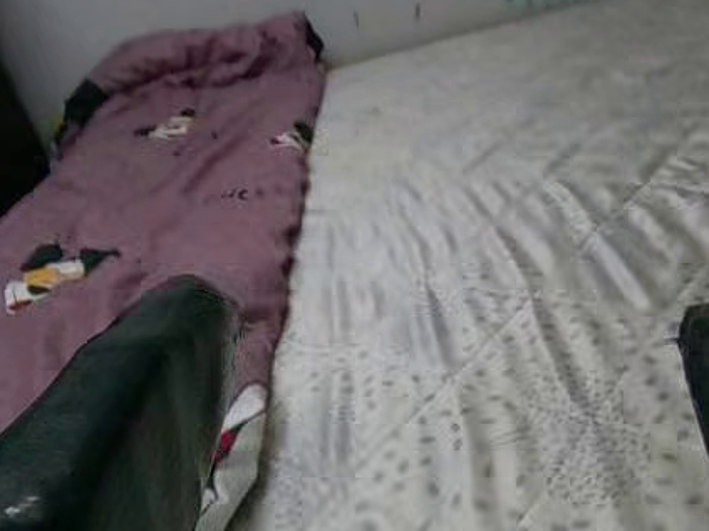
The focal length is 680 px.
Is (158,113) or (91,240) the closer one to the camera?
(91,240)

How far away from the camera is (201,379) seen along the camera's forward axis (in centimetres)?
8.8

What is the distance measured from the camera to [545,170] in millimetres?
668

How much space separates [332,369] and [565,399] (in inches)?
6.49

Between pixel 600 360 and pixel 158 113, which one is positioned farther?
pixel 158 113

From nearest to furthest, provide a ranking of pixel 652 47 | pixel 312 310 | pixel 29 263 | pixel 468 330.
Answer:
pixel 468 330
pixel 312 310
pixel 29 263
pixel 652 47

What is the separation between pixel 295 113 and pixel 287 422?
0.660m

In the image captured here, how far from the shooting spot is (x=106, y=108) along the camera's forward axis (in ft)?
4.262

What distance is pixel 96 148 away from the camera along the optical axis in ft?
3.621

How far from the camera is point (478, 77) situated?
40.51 inches

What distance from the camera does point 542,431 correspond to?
0.367 metres

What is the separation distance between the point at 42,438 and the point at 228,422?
1.144ft

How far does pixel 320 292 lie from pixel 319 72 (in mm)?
759

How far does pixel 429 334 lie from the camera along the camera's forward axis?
0.479 metres

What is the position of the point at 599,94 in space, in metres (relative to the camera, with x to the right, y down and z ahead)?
(0.300, -0.209, 0.815)

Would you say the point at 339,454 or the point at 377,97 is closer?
the point at 339,454

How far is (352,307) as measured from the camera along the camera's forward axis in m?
0.543

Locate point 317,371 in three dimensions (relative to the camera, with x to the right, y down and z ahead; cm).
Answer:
(-2.5, 7.4, 48.0)

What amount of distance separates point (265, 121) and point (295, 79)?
0.696 ft

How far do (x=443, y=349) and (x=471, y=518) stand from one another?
0.479 ft

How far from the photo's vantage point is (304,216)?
0.734m

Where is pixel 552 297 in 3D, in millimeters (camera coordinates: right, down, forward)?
(141, 23, 475)

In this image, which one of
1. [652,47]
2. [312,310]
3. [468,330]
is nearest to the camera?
[468,330]
